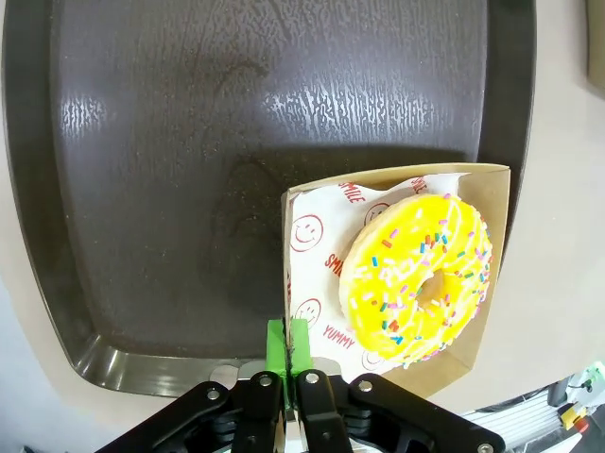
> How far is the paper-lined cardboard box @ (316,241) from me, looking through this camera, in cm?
Maybe 15.0 cm.
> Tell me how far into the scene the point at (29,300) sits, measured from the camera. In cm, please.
19.7 cm.
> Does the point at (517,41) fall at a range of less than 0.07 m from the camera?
nope
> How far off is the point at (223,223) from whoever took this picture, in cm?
It's about 18.9 cm away.
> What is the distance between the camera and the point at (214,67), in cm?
The camera is 15.6 cm from the point at (214,67).
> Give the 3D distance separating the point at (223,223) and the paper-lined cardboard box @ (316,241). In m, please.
Around 0.063 m.
